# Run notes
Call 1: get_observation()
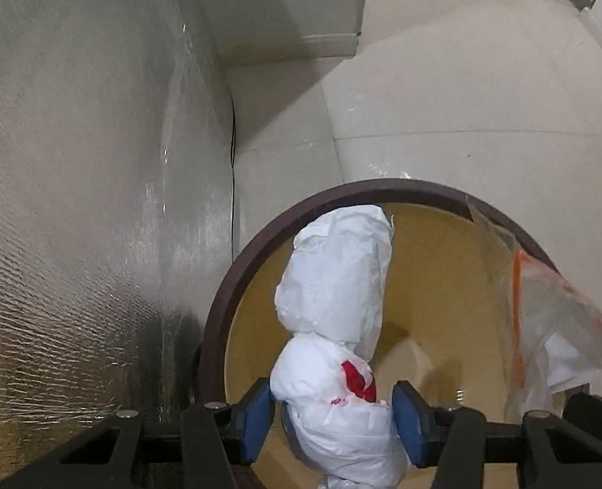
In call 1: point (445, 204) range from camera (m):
0.263
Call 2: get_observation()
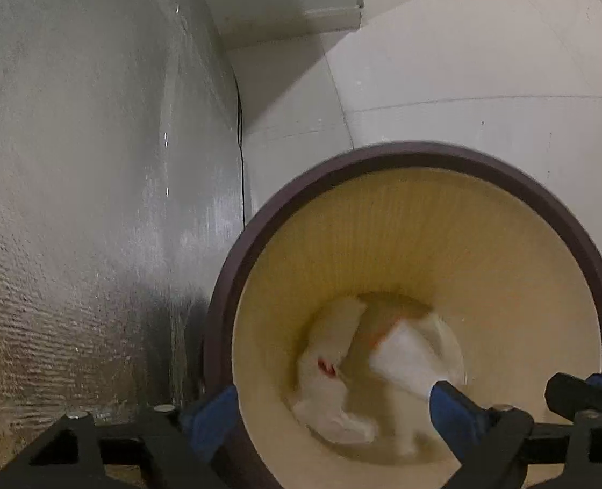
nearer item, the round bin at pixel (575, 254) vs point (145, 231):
round bin at pixel (575, 254)
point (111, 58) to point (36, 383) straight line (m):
0.269
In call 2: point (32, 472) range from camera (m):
0.058
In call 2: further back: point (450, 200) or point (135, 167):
point (135, 167)
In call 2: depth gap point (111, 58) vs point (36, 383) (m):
0.142
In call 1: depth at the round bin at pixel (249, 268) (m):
0.238
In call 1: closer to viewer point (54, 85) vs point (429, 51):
point (54, 85)
